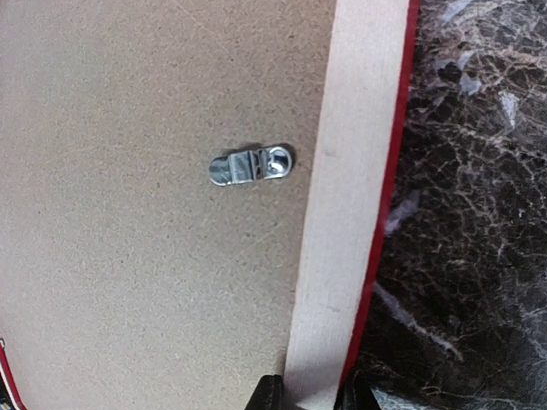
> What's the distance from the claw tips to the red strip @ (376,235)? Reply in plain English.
Measured at the fingertips, my distance to the red strip @ (376,235) is 5.2 centimetres.
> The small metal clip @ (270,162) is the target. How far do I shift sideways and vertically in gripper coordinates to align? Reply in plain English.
The in-plane displacement from the gripper axis to the small metal clip @ (270,162) amounts to 1.1 centimetres to the left and 6.2 centimetres up.
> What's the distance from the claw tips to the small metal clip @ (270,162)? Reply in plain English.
Measured at the fingertips, my distance to the small metal clip @ (270,162) is 6.7 centimetres.
